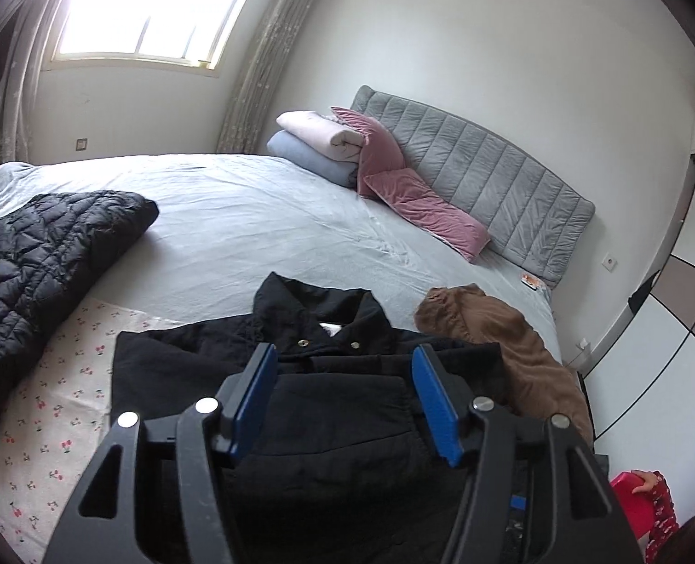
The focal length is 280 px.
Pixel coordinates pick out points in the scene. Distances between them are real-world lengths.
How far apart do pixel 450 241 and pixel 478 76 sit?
3.731ft

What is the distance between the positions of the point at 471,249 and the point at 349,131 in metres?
0.778

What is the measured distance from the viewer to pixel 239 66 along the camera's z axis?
5.201 ft

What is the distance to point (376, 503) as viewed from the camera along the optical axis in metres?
0.213

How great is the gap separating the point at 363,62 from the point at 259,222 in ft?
5.507

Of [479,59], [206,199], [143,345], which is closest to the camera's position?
[143,345]

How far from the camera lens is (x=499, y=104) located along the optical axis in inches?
49.43

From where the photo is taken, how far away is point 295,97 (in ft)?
6.131

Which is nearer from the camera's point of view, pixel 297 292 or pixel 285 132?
pixel 297 292

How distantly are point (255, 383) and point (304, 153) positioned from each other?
144.9 cm

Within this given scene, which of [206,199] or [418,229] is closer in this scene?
[206,199]

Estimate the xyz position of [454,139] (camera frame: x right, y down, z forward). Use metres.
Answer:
(0.618, -0.823, 1.410)

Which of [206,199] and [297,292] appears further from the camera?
[206,199]

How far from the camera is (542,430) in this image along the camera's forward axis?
0.206 feet

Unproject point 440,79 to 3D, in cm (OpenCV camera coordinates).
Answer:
(58.6, -126.3, 137.1)

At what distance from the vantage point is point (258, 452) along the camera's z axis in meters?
0.216

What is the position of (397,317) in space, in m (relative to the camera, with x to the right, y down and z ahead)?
(0.099, 0.071, 0.558)

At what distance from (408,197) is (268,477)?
4.229 feet

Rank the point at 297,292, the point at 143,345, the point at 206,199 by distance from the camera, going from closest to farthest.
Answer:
the point at 143,345 → the point at 297,292 → the point at 206,199

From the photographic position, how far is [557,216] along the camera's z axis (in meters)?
1.212

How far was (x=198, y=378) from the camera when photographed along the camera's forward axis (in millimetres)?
251

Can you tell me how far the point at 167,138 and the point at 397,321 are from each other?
1955 millimetres

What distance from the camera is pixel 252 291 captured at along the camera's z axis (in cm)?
45.5
